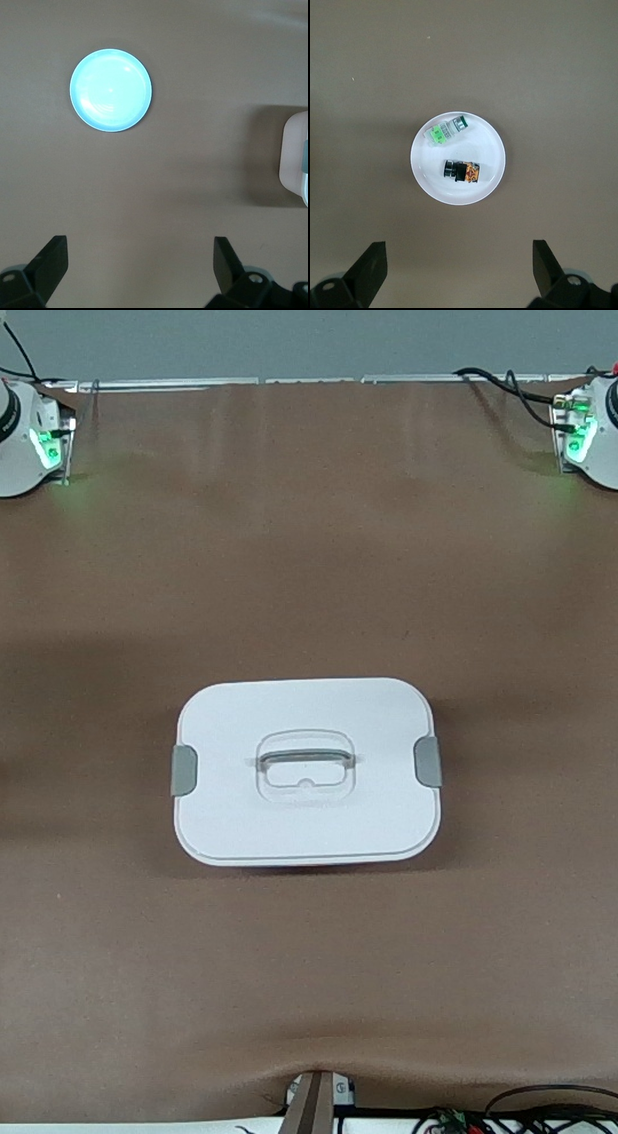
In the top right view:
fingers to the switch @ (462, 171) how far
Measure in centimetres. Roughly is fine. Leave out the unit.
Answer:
31
